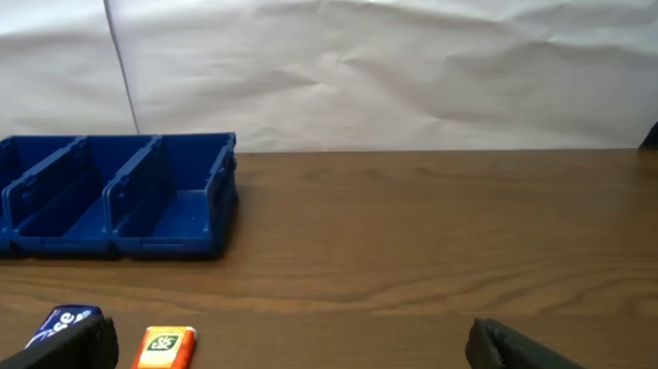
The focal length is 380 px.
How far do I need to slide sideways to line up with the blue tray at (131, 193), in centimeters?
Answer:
left 17.4 centimeters
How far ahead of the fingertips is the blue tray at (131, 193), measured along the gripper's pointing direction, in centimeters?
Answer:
27.1 centimeters
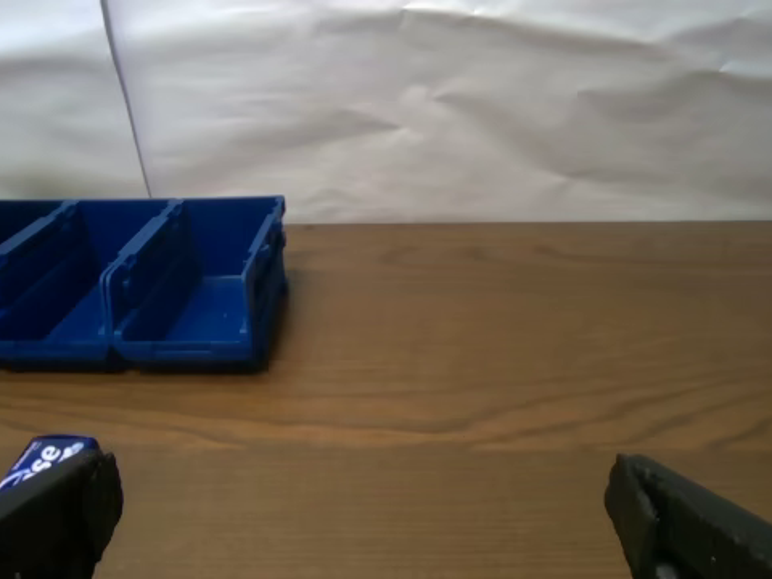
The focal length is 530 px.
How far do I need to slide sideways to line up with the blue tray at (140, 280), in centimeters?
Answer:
left 17.4 centimeters
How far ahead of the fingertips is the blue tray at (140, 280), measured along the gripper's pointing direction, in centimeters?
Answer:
27.1 centimeters
